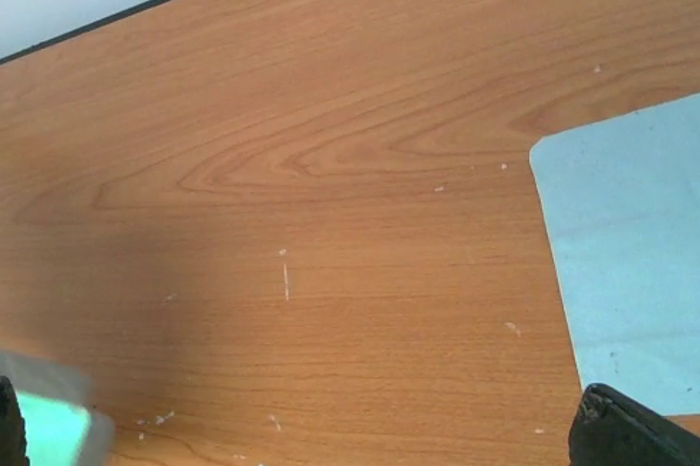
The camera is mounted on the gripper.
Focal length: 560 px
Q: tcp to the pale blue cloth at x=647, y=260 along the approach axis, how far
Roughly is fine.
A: Around 6 inches to go.
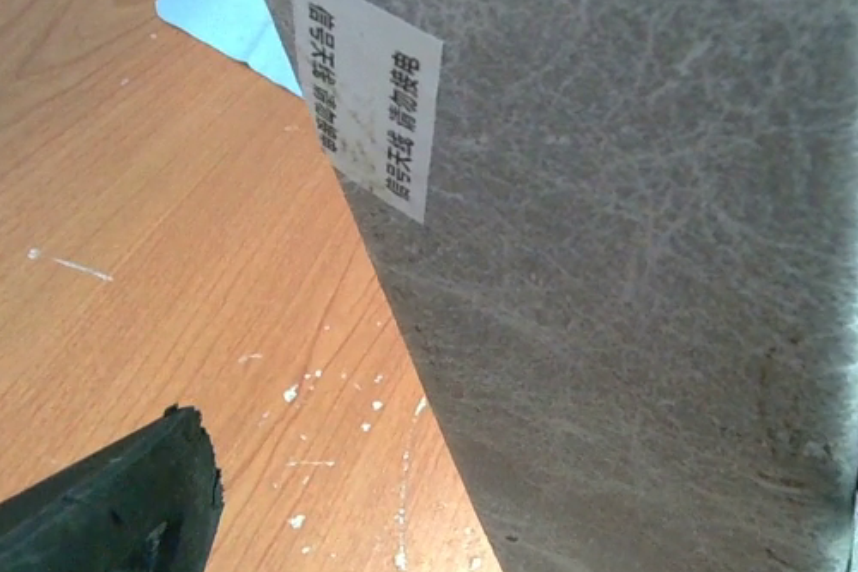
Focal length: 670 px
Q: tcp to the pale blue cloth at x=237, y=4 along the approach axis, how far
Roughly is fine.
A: Around 14 inches to go.
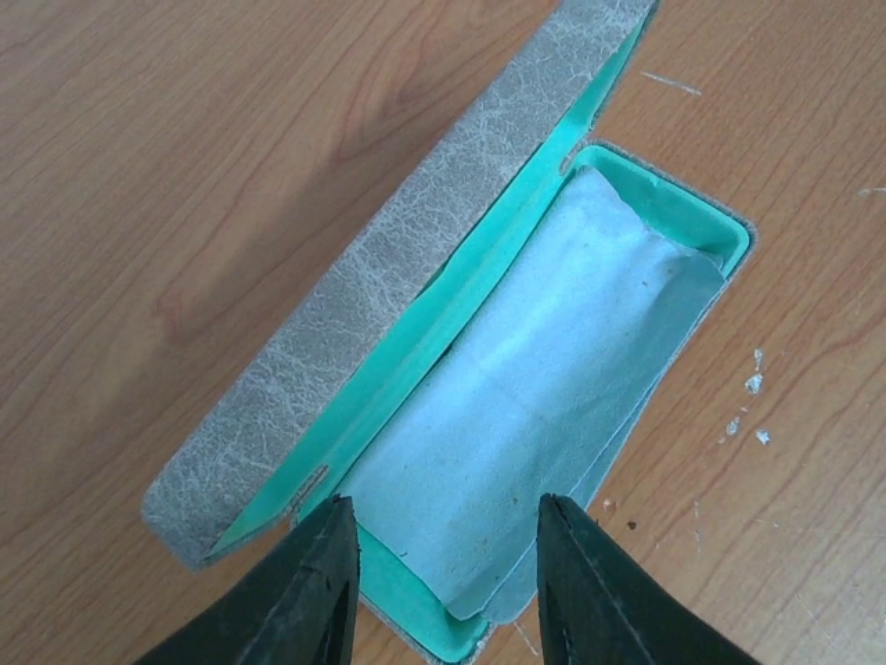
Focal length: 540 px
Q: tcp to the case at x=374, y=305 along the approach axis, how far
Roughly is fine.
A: Around 1 inch to go.
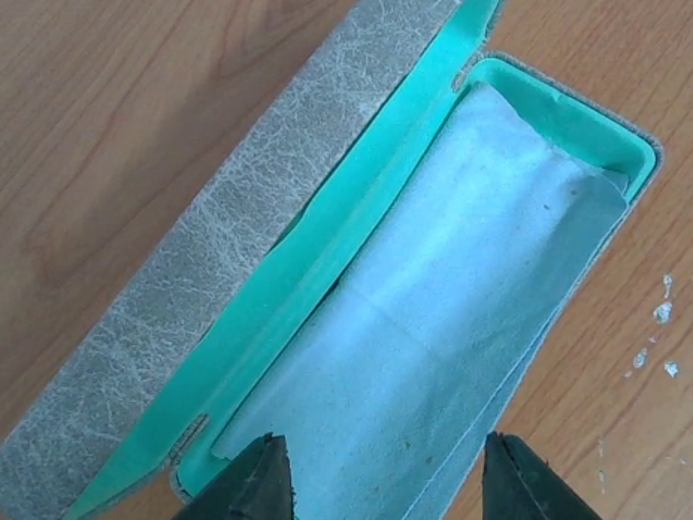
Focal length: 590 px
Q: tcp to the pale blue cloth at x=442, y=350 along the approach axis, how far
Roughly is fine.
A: Around 3 inches to go.
